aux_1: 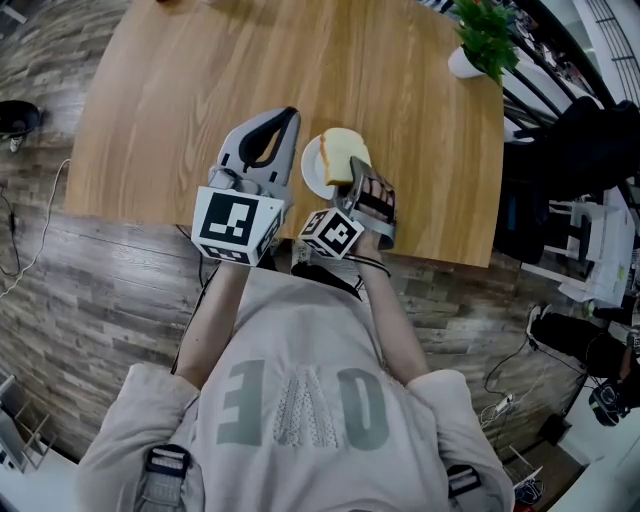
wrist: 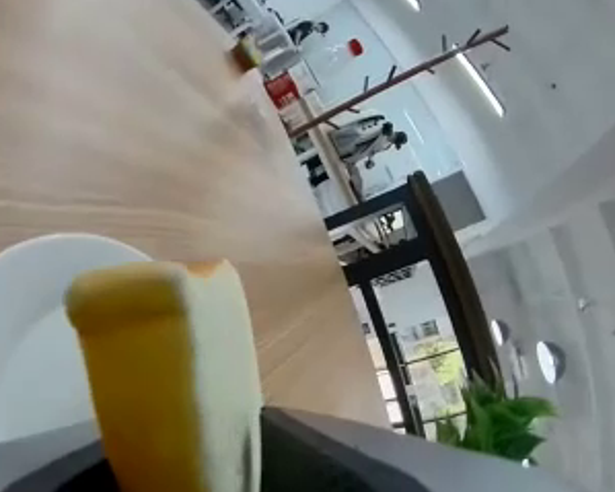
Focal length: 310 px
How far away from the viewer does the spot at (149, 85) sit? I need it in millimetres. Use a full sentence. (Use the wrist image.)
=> From the look of it, the spot at (149, 85) is 245 mm from the camera.
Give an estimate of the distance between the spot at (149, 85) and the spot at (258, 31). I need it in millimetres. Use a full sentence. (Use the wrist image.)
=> distance from the spot at (149, 85) to the spot at (258, 31) is roughly 501 mm
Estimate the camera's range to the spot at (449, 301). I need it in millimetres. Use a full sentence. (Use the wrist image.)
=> The distance from the camera to the spot at (449, 301) is 778 mm.
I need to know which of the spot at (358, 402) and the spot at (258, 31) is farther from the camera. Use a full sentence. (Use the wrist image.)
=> Given the spot at (358, 402) and the spot at (258, 31), the farther one from the lens is the spot at (258, 31).
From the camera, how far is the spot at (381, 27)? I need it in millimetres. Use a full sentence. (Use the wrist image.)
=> Relative to the camera, the spot at (381, 27) sits at a depth of 5536 mm.
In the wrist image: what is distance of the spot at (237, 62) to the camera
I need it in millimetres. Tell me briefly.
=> The depth of the spot at (237, 62) is 628 mm.
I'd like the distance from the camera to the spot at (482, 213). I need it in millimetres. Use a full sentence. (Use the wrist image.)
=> The camera is separated from the spot at (482, 213) by 5202 mm.
